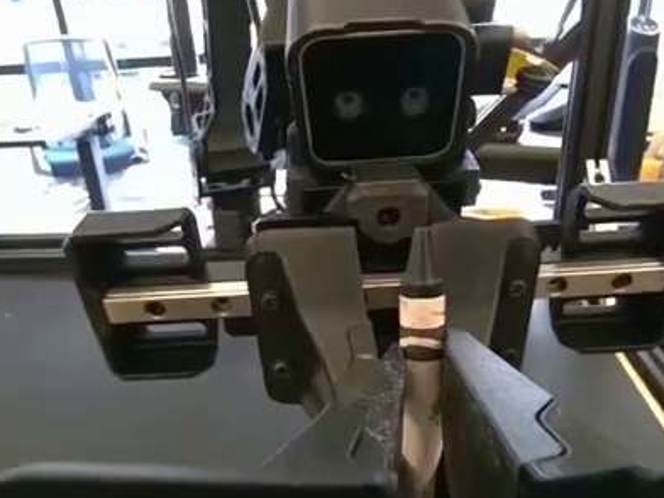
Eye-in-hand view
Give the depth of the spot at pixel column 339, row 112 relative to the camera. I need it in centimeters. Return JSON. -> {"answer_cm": 15.9}
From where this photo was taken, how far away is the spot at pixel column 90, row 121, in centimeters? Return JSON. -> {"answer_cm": 207.8}
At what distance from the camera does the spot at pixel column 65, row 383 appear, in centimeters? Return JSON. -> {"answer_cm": 42.7}
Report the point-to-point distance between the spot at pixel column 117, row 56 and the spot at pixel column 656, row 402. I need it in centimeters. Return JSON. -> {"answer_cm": 336.0}
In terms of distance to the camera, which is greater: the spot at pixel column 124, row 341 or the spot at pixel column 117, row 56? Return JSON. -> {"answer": "spot at pixel column 117, row 56"}
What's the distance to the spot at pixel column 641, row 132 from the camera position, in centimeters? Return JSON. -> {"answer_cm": 216.3}
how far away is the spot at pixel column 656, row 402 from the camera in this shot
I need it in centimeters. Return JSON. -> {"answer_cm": 37.3}
